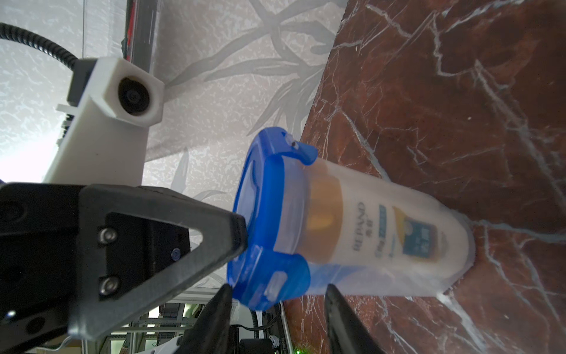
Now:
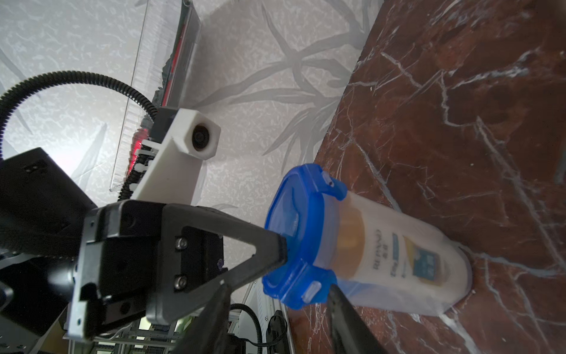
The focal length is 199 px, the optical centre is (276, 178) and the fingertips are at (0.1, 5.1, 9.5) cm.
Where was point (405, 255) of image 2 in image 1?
[394, 230]
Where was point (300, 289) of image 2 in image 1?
[261, 283]
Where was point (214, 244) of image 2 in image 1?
[164, 231]
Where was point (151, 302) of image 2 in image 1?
[73, 314]
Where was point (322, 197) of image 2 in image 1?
[282, 162]
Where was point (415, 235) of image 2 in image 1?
[407, 205]
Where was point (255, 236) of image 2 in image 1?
[201, 219]
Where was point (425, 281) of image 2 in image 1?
[418, 259]
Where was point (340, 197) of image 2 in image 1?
[307, 161]
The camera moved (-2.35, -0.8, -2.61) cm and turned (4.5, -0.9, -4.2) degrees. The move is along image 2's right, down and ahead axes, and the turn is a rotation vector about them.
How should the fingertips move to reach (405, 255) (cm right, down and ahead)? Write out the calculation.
Match in image 1: (394, 230)
Lens distortion: small
Without the rotation = (394, 230) rotated by (-4.5, 0.9, 4.2) degrees = (397, 257)
Disparity in x = 397 - 405 = -8 px, too small to triangulate
Estimated depth ≈ 13.1 cm
Right of the camera ≈ 8.5 cm
Down from the camera ≈ 4.7 cm
Offset = (right, down, depth) - fingertips = (8.5, 4.7, 13.1) - (0.1, 5.1, 9.5) = (8.4, -0.4, 3.6) cm
Between the fingers? no
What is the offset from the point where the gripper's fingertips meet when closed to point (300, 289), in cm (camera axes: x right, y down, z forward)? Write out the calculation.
Match in image 1: (261, 283)
Lens distortion: small
Without the rotation = (261, 283) rotated by (-4.5, 0.9, 4.2) degrees = (255, 302)
Disparity in x = 255 - 300 = -45 px
Pixels from centre = 255 - 276 = -21 px
Depth = (focal length · move right - pixels from centre · move ahead) / disparity = (199 · (-2.35) - (-21) · (-2.61)) / (-45) = (-467.65 - 54.81) / (-45) = -522.46 / (-45) = 11.6 cm
Right of the camera ≈ 1.4 cm
Down from the camera ≈ 6.0 cm
Offset = (right, down, depth) - fingertips = (1.4, 6.0, 11.6) - (0.1, 5.1, 9.5) = (1.3, 0.9, 2.1) cm
Between the fingers? maybe
